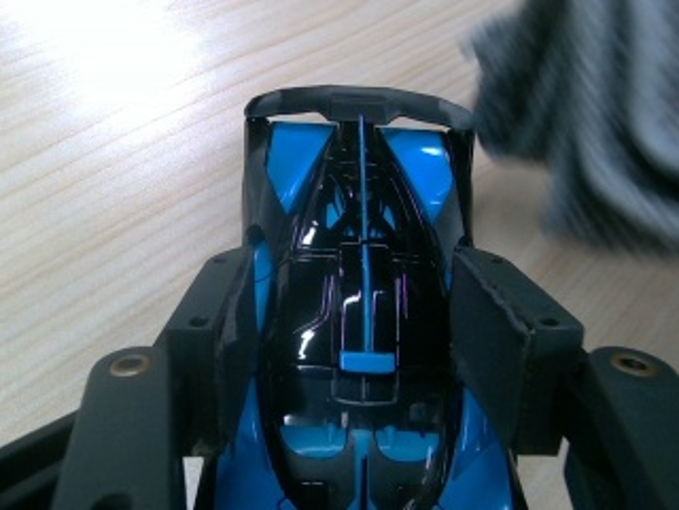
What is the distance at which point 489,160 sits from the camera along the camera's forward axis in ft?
0.590

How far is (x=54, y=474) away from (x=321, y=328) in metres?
0.048

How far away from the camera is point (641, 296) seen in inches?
6.08

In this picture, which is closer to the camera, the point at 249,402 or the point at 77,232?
the point at 249,402

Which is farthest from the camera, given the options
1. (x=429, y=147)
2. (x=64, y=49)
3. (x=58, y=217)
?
(x=64, y=49)

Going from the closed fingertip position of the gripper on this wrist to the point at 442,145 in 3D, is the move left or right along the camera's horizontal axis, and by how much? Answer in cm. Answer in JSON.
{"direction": "right", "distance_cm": 2.5}

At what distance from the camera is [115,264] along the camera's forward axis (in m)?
0.138

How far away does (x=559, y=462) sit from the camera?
11.4 cm

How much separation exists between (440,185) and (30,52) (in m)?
0.184

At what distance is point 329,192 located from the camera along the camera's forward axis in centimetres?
10.5

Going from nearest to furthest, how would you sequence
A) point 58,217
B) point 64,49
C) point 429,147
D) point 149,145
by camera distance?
point 429,147, point 58,217, point 149,145, point 64,49

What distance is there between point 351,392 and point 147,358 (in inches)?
1.46

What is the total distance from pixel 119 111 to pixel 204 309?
0.443 feet

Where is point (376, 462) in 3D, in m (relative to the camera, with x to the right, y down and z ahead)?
(0.006, 0.037, 0.082)

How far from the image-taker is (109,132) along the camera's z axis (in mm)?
167

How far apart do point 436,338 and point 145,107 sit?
0.483 ft

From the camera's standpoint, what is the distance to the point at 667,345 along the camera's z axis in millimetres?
146

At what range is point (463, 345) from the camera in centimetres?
8.8

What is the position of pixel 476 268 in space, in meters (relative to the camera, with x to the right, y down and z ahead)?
(0.025, 0.003, 0.086)

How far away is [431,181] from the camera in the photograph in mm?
117

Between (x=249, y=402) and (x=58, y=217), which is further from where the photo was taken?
(x=58, y=217)

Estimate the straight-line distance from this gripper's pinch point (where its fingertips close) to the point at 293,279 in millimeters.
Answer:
24

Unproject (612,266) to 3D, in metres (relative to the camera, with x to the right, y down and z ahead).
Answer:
(0.091, 0.004, 0.160)

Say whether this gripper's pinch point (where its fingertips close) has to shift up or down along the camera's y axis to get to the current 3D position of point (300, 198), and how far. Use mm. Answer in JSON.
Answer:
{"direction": "up", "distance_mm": 21}

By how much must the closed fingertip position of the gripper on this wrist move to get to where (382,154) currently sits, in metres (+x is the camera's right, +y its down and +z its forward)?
(0.008, -0.032, 0.001)

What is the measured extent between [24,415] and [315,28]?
192 mm
